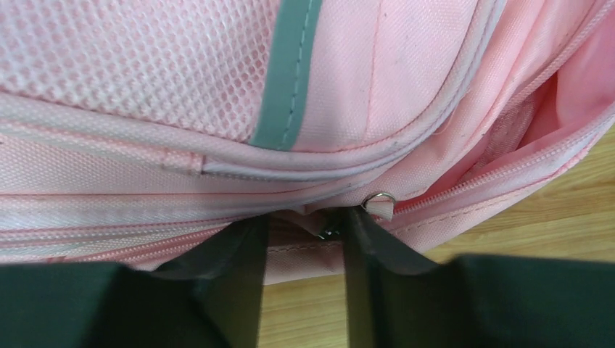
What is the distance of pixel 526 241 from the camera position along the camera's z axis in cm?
17.3

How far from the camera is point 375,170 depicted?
10.7cm

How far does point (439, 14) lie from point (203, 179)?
0.08 meters

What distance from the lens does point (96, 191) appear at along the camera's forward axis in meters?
0.08

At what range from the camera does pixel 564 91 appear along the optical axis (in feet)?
0.42

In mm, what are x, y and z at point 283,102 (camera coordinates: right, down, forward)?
(-5, -16, 73)

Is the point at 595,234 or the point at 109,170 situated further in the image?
the point at 595,234

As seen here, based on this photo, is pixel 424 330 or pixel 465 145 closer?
pixel 424 330

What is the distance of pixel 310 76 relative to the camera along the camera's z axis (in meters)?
0.07

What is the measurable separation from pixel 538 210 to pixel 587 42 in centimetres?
9.2

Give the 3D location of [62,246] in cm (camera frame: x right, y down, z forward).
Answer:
(-7.5, 2.3, 9.6)

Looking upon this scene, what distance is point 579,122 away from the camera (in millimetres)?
122

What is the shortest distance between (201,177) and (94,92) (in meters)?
0.03

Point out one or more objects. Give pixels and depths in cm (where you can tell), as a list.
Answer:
- zip slider (330, 232): 14.0 cm
- small metal ring (378, 202)

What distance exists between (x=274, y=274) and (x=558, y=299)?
0.408 feet

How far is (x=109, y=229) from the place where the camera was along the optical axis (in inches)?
3.64

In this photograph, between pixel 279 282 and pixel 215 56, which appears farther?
pixel 279 282

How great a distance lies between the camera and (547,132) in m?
0.14
